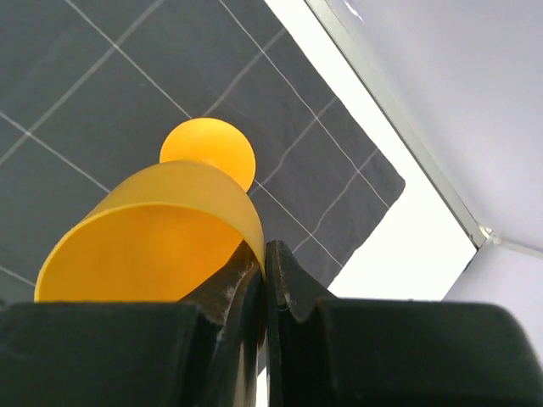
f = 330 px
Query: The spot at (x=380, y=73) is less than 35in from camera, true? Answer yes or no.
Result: Yes.
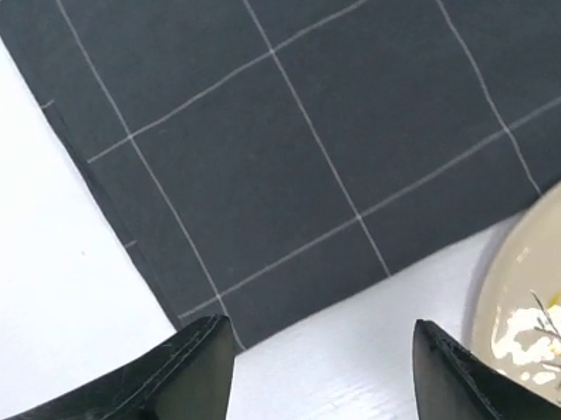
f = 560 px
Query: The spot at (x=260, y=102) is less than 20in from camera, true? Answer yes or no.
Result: Yes.
